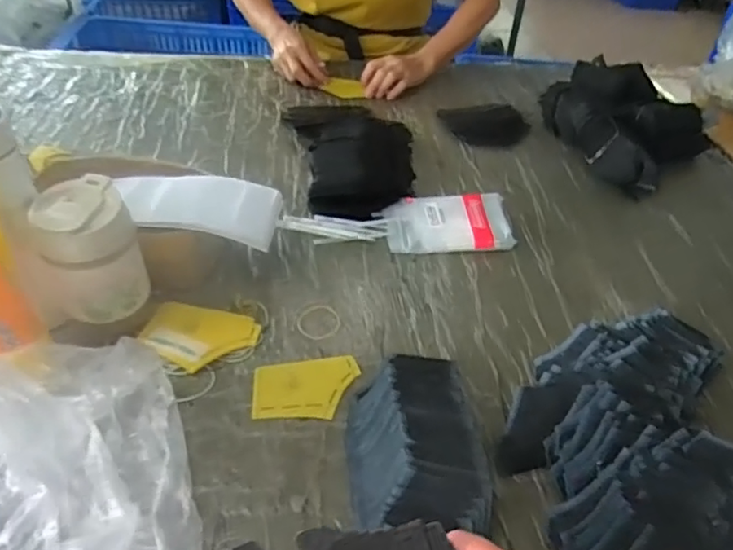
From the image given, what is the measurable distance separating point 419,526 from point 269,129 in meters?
0.749

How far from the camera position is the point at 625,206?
2.786 ft

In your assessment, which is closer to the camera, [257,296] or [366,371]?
[366,371]

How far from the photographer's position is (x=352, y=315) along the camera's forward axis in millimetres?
668

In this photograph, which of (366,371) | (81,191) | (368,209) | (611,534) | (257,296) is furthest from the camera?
(368,209)

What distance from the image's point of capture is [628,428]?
19.51 inches

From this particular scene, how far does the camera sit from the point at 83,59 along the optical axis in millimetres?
1089

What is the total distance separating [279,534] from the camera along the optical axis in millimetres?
487

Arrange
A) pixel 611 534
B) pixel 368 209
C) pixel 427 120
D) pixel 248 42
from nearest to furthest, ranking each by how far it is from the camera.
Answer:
pixel 611 534 < pixel 368 209 < pixel 427 120 < pixel 248 42

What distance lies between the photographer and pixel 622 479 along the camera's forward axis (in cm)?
46.2

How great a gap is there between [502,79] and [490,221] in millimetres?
486

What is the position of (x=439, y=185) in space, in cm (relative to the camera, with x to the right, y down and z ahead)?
(11.4, -13.7, 87.5)

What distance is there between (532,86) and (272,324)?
29.37 inches

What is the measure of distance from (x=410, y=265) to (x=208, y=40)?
127.7cm

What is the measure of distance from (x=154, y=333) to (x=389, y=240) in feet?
0.993

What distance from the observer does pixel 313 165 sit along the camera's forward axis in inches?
33.79

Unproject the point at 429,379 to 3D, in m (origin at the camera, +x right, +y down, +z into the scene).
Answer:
(0.065, 0.104, 0.577)

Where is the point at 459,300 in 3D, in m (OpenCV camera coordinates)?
(0.116, 0.031, 0.699)

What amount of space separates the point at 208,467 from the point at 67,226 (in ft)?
0.797

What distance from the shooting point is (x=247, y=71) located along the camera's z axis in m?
1.097

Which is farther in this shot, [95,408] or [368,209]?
[368,209]

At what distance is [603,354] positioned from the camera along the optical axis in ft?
1.842
